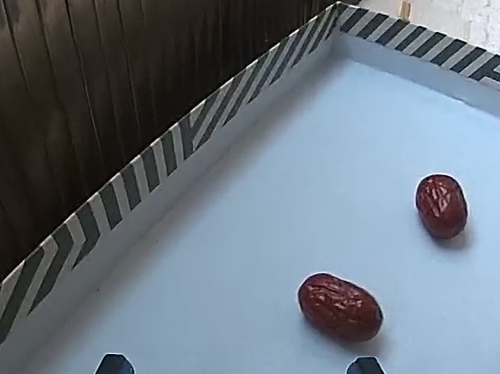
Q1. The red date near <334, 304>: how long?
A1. About 1 in.

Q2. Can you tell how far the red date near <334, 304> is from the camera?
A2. About 6 in.

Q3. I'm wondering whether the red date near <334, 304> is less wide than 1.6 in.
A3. Yes.

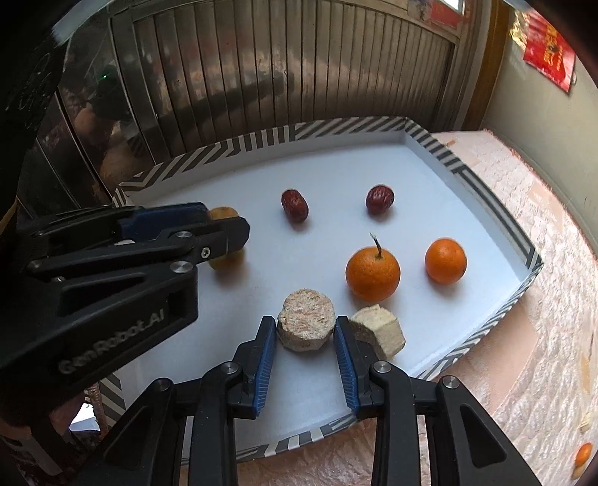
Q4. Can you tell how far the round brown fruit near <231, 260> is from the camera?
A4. About 6 in.

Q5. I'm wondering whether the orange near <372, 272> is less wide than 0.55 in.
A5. No.

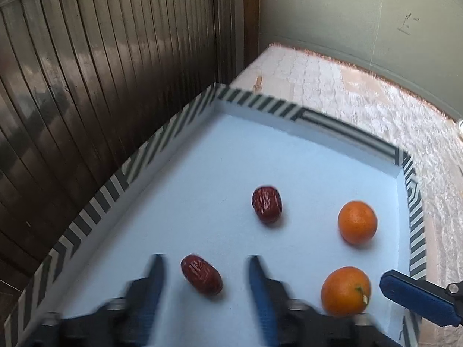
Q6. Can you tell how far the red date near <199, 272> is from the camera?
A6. About 5 in.

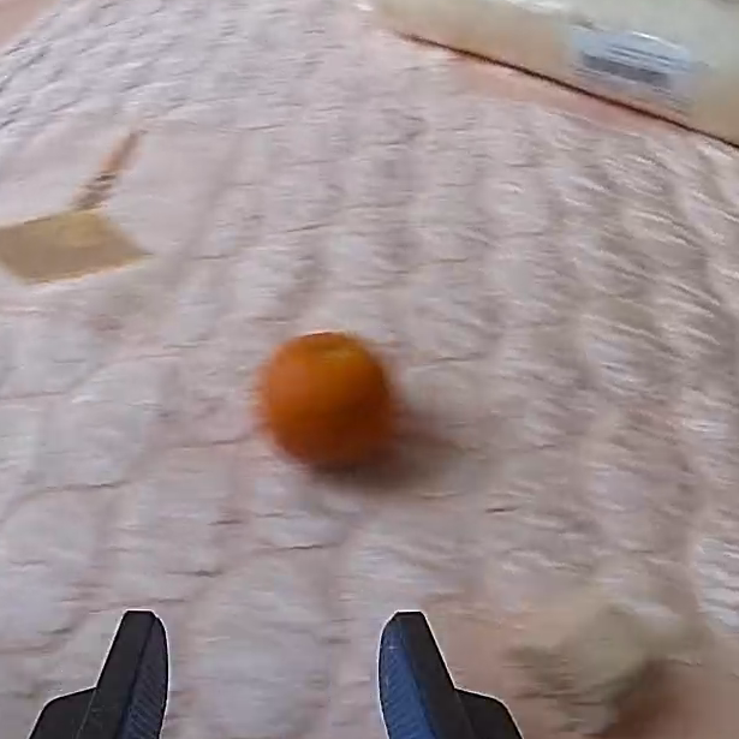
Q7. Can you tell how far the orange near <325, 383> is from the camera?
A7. About 7 in.

